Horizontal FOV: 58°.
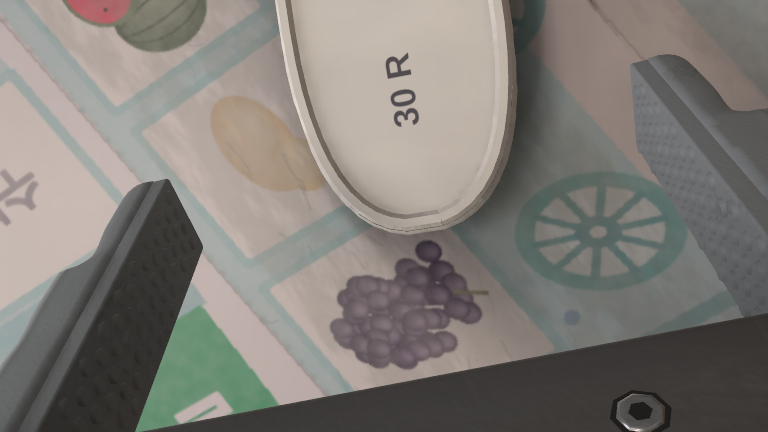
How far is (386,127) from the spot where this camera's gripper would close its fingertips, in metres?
0.041

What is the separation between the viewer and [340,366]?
0.727 ft

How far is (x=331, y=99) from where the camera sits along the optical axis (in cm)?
19.3

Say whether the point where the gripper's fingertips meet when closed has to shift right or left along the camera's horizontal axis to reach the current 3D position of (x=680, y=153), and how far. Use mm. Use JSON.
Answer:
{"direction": "right", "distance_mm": 46}

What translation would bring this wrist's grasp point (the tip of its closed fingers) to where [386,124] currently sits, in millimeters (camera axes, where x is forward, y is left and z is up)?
(39, 3, 13)

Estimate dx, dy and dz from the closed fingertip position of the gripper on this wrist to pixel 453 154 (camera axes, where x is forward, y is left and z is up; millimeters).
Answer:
(37, -16, 5)

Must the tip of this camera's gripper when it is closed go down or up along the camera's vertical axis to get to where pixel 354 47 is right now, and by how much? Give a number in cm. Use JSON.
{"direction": "up", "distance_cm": 3.4}

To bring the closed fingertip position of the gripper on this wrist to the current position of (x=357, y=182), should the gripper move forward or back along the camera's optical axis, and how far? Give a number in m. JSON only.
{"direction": "forward", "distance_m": 0.041}

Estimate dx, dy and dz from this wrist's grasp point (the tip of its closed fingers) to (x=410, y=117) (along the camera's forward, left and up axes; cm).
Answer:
(3.8, -0.4, 1.5)

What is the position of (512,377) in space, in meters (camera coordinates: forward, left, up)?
(0.064, -0.012, -0.015)

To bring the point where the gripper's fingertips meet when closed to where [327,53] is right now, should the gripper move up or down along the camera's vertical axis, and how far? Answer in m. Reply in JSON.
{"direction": "up", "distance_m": 0.033}

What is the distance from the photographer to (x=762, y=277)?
0.303ft

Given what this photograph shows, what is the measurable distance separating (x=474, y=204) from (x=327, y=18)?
6.5 cm

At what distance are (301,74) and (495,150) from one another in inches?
2.25

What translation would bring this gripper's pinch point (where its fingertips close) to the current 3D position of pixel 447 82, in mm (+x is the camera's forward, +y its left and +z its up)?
(36, -14, 24)

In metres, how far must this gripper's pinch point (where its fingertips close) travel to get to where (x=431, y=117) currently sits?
0.041

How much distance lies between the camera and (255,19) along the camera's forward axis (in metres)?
0.217

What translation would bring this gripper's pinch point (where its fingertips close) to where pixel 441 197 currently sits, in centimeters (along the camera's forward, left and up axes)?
(3.8, -1.2, -0.7)

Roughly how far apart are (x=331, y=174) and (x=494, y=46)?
0.056 meters

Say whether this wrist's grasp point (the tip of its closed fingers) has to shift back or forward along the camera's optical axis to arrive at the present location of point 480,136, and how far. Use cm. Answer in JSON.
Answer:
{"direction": "forward", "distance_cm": 3.6}
